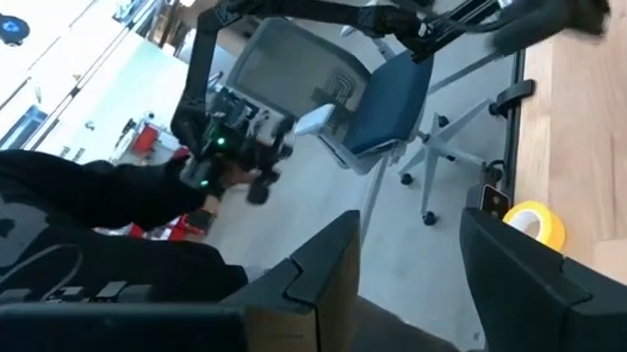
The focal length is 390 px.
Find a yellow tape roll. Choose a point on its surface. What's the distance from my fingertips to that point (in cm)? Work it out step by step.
Where the fingertips would meet: at (409, 223), depth ≈ 10.9 cm
Yellow tape roll: at (528, 214), depth ≈ 40.0 cm
Ahead = object depth - fingertip depth = 40.0 - 10.9 = 29.1 cm
Right of the fingertips ≈ 15.2 cm
Down from the fingertips ≈ 4.0 cm
Straight-line distance = √(ahead² + right² + down²) = √(29.1² + 15.2² + 4.0²) = 33.1 cm
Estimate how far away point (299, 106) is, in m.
1.755
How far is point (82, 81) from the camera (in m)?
4.466
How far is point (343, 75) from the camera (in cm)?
189.9
